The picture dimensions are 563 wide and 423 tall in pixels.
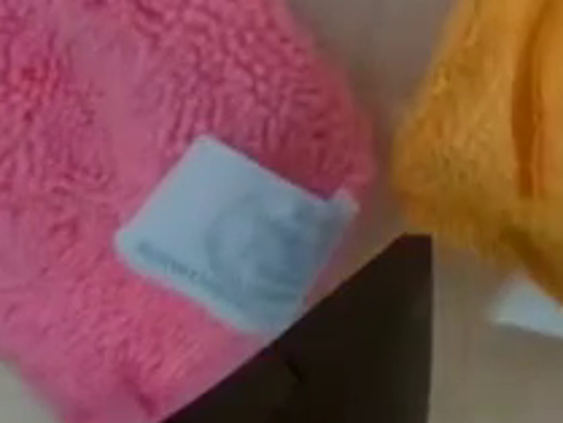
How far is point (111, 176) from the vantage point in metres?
0.137

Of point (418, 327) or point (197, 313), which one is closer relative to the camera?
point (418, 327)

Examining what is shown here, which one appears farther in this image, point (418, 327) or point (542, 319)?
point (542, 319)

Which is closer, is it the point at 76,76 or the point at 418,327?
the point at 418,327

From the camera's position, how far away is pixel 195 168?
12.0 cm

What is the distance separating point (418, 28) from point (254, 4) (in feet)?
0.117

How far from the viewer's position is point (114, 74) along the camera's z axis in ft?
0.399

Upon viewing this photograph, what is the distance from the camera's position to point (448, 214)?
0.131m

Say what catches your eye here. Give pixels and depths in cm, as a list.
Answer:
- small white label [540, 311]: 14.0 cm

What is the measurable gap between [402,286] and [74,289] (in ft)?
0.233

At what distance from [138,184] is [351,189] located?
0.097 ft

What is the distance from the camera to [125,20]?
0.379 feet

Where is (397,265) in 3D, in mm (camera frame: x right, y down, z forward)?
(13, 6, 96)

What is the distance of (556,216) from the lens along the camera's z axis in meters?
0.123

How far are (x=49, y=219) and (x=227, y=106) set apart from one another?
0.122 ft

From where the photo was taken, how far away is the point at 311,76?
12.0cm

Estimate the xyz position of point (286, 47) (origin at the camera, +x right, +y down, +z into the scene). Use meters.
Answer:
(0.001, -0.022, 0.118)

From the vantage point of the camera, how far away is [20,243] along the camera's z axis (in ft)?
0.465
